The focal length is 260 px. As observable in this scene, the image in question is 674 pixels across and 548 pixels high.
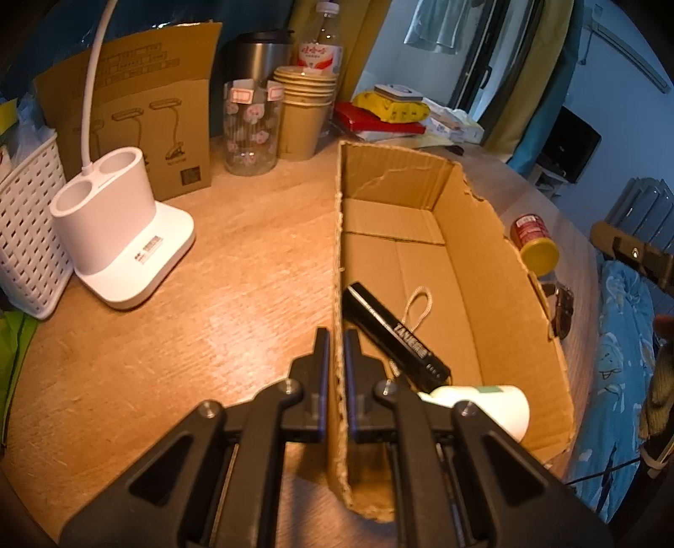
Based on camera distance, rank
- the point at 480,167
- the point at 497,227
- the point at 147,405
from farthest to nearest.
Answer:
1. the point at 480,167
2. the point at 497,227
3. the point at 147,405

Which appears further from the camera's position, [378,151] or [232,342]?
[378,151]

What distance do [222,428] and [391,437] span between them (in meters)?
0.051

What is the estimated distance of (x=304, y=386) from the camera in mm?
81

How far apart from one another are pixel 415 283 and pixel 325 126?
291 mm

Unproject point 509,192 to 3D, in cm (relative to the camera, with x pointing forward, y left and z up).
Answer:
(40.3, -34.0, 15.4)

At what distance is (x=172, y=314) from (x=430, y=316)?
7.35 inches

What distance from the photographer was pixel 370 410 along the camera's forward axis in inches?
2.79

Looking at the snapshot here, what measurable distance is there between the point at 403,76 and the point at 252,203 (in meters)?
2.429

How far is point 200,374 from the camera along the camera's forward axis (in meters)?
0.131

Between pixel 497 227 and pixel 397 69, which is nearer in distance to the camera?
pixel 497 227

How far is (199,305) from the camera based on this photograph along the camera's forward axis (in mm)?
159

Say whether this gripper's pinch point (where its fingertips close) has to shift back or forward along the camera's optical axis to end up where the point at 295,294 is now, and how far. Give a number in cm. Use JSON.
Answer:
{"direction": "forward", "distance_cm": 5.1}

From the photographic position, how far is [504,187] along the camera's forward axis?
414 mm

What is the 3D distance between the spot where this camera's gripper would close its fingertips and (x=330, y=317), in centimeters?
4.3

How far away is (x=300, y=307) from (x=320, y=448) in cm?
9.4

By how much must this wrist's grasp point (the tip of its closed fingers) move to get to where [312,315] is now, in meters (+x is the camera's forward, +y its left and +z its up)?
(0.043, 0.015, 0.005)

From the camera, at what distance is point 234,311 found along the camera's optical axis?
16.3 cm

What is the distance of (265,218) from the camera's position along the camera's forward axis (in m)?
0.226

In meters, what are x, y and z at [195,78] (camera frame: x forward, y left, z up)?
(0.148, 0.117, 0.163)

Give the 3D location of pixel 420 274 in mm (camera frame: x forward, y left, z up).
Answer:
(211, -73, -2)

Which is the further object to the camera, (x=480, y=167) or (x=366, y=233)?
(x=480, y=167)

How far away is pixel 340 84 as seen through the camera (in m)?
0.382

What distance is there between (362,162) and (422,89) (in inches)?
85.93

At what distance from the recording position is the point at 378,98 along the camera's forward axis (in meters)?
0.364

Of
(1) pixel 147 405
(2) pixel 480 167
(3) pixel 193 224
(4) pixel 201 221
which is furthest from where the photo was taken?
(2) pixel 480 167

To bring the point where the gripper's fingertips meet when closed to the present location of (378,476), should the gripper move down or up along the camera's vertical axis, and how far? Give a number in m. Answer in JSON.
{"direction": "down", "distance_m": 0.080}
